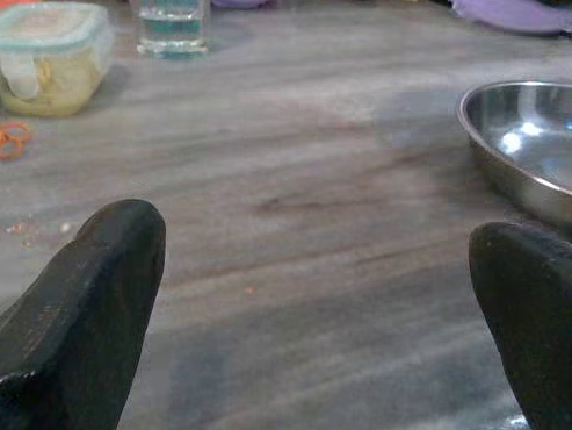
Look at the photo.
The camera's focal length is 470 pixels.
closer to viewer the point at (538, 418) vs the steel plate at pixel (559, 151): the point at (538, 418)
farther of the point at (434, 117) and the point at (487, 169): the point at (434, 117)
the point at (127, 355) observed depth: 7.9 centimetres
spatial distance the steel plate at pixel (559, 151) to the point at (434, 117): 7.8 centimetres
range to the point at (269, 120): 29.2 centimetres
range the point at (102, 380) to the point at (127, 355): 1.0 centimetres
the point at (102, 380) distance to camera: 6.9 centimetres
